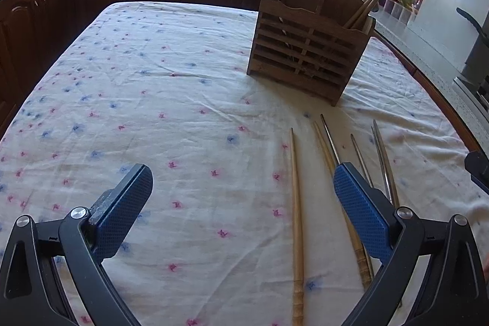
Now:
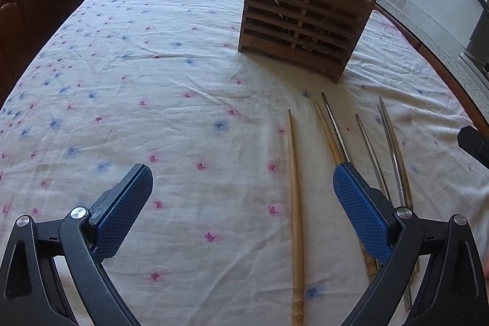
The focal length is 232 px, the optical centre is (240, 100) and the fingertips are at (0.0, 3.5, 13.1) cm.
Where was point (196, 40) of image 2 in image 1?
[209, 62]
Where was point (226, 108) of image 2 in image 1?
[237, 124]
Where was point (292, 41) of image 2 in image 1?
[296, 67]
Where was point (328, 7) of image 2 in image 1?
[329, 38]
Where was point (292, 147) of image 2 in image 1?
[294, 160]
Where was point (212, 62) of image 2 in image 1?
[223, 83]
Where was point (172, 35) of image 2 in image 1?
[187, 56]
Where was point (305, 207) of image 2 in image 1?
[304, 211]
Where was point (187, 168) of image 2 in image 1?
[202, 174]
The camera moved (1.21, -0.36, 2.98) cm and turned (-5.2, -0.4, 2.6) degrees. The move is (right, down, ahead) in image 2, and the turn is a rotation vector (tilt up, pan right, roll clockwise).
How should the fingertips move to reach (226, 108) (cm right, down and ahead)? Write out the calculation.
In image 1: (237, 124)
Lens distortion: small
With the camera's turn undone = (237, 124) rotated by (5.2, 0.4, -2.6) degrees = (239, 103)
Parallax in x = 239 - 226 = 13 px
Pixels from centre = 239 - 240 = -1 px
Depth = (focal length * move right - pixels from centre * move ahead) / parallax = (232 * 1.21 - (-1) * 2.98) / 13 = (280.72 - (-2.98)) / 13 = 283.7 / 13 = 21.8 cm
Right of the camera = (x - centre x) * depth / focal length = (226 - 240) * 21.8 / 232 = -1.3 cm
Down from the camera = (y - centre y) * depth / focal length = (108 - 100) * 21.8 / 232 = 0.8 cm
From the fingertips = (right, down, depth) - fingertips = (-1.3, 0.8, 21.8) - (0.0, 3.5, 13.1) = (-1.3, -2.7, 8.7) cm
Between the fingers? no
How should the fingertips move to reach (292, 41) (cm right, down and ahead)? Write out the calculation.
In image 1: (296, 67)
Lens distortion: small
With the camera's turn undone = (296, 67) rotated by (5.2, 0.4, -2.6) degrees = (297, 42)
Parallax in x = 297 - 292 = 5 px, too small to triangulate
Depth ≈ 26.9 cm
Right of the camera ≈ 6.3 cm
Down from the camera ≈ -7.1 cm
From the fingertips = (right, down, depth) - fingertips = (6.3, -7.1, 26.9) - (0.0, 3.5, 13.1) = (6.3, -10.6, 13.8) cm
Between the fingers? no
